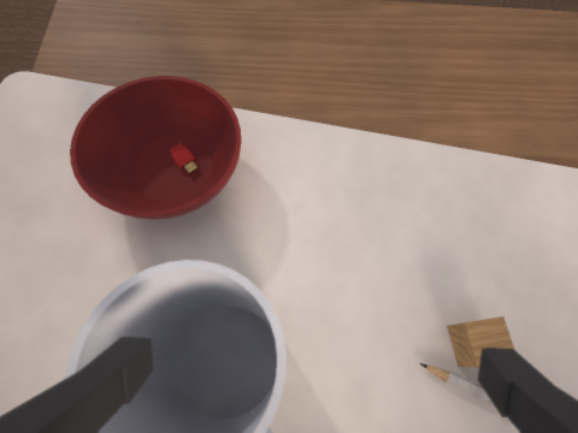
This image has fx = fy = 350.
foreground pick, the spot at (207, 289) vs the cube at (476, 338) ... The spot at (207, 289).
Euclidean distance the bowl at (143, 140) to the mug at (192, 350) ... 15.3 centimeters.
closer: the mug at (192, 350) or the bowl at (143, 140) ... The mug.
